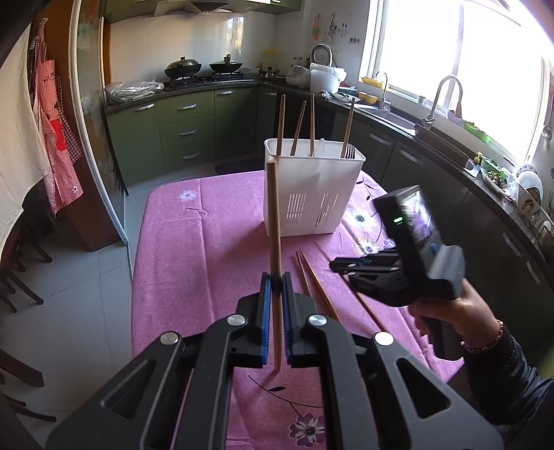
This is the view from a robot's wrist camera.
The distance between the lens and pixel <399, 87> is 1166 millimeters.
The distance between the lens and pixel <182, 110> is 1360 millimeters.
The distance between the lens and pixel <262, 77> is 1669 millimeters.
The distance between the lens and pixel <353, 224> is 418 millimeters.
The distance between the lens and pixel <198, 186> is 470 millimeters.
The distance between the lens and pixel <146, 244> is 335 millimeters.
